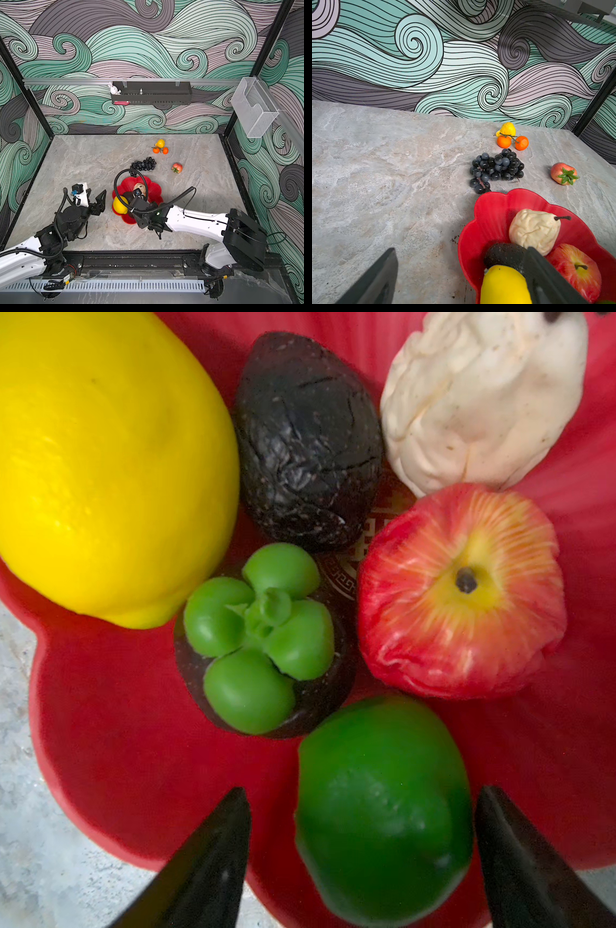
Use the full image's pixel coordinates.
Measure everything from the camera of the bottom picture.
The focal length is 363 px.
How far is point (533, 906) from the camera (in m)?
0.07
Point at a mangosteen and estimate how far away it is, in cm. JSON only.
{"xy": [263, 646], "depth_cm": 10.0}
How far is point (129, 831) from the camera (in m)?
0.10
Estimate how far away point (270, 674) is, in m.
0.10
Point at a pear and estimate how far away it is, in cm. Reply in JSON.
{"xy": [479, 388], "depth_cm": 9.7}
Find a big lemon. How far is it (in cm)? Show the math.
Position in the image: (93, 449)
Edge pixels: (0, 556), (185, 346)
Apparent size = √((185 − 0)² + (556 − 346)²) = 280 px
Actual size ≈ 7.1 cm
Distance = focal length × actual size ÷ apparent size = 363 × 7.1 ÷ 280 = 9.2 cm
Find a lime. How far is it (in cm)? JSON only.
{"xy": [381, 813], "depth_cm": 8.3}
